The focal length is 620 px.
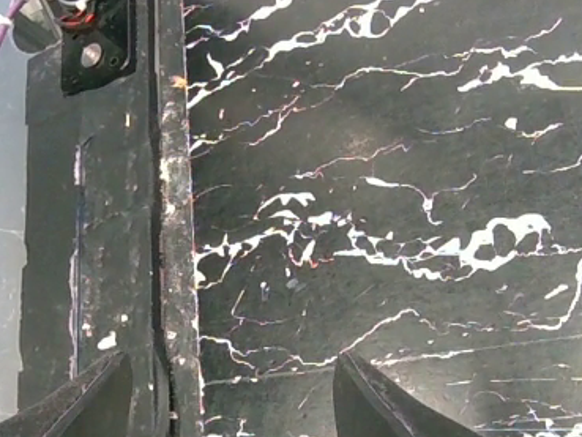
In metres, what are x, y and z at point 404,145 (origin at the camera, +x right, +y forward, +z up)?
(0.062, 0.357, 0.039)

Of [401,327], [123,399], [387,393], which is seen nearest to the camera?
[387,393]

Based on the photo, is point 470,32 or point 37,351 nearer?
point 470,32

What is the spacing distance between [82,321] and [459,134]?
0.890ft

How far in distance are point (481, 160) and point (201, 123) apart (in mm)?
186

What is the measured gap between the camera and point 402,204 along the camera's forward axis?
34.6 centimetres

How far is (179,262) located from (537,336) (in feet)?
0.728

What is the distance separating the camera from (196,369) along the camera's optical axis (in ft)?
1.215

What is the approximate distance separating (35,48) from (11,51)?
0.032 metres

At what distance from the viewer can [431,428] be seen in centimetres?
9.5

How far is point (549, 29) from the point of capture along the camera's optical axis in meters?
0.344

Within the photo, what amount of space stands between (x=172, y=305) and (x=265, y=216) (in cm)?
8.8

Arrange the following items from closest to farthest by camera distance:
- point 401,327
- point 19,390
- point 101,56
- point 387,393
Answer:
point 387,393, point 401,327, point 19,390, point 101,56

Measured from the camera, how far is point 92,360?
0.404 m

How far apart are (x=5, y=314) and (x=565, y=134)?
392 millimetres

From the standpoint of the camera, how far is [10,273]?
461 mm

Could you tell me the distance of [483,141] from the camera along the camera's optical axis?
0.339 metres

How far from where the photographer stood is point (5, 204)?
48.8 cm

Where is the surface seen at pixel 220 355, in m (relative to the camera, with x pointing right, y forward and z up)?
(-0.043, 0.363, -0.082)

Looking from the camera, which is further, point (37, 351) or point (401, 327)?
point (37, 351)

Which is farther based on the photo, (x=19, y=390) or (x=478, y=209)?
(x=19, y=390)

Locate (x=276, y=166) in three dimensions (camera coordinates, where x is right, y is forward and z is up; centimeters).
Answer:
(-0.9, 38.8, 3.1)

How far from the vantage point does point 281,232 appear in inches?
14.64
